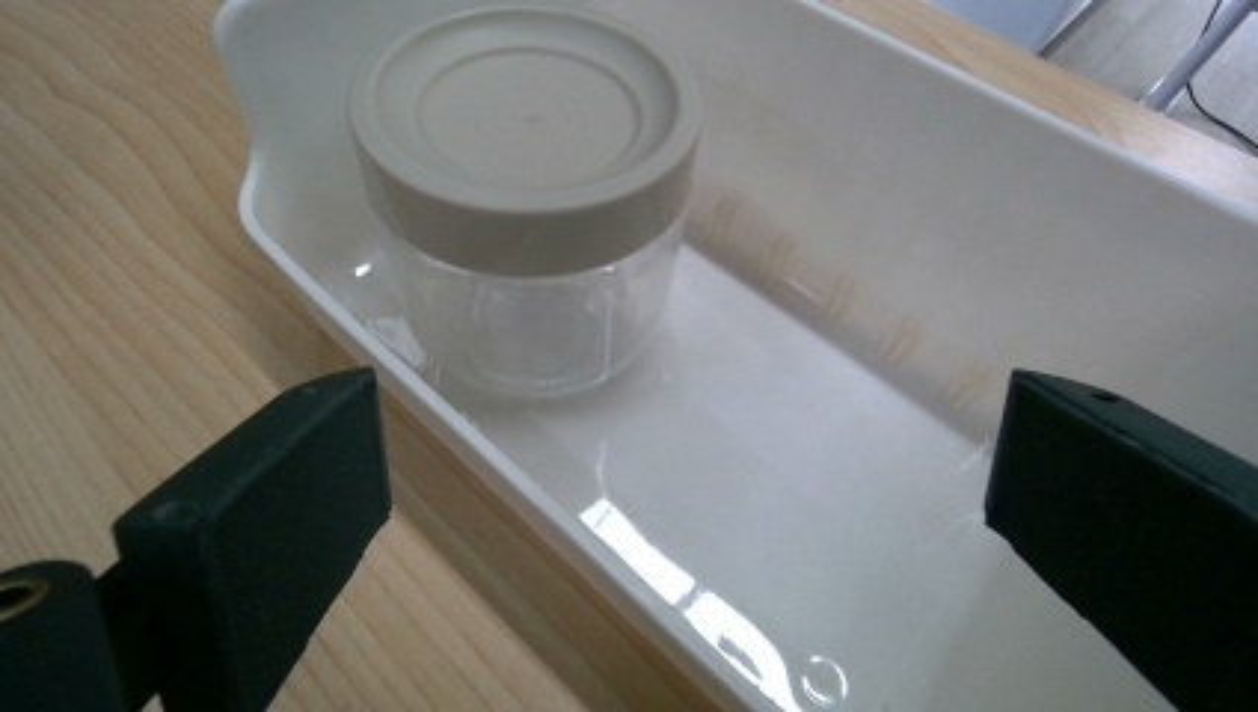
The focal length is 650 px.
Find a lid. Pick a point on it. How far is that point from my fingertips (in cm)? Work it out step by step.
Where the fingertips would meet: pixel (679, 393), depth ≈ 11.2 cm
Lid: pixel (526, 108), depth ≈ 15.1 cm
Ahead = object depth - fingertip depth = 15.1 - 11.2 = 3.9 cm
Right of the fingertips ≈ -3.3 cm
Down from the fingertips ≈ -6.5 cm
Distance = √(ahead² + right² + down²) = √(3.9² + (-3.3)² + (-6.5)²) = 8.3 cm
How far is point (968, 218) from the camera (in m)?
0.179
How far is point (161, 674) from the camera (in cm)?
5.8
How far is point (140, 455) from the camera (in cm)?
18.2
